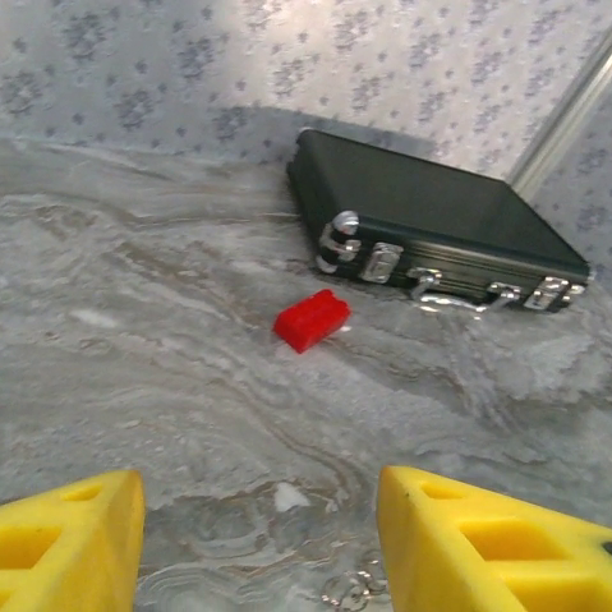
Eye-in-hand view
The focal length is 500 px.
Operator: Looking at this shot, are the fingertips on the right side of the red block at (x=314, y=318)?
1: No 2: Yes
Robot: 1: No
Operator: In the photo, compared with the black case at (x=391, y=217), is the red block at (x=314, y=318) down or up?
1: up 2: down
Robot: 2: down
Operator: Hey, how would you shift the metal tag at (x=386, y=254) so it ends up where the black case at (x=391, y=217) is? Use the camera's left/right, up/down and forward/back.
1: 0.7 cm right, 3.5 cm up and 0.8 cm forward 2: 0.7 cm right, 3.5 cm down and 0.8 cm forward
Robot: 1: 0.7 cm right, 3.5 cm up and 0.8 cm forward
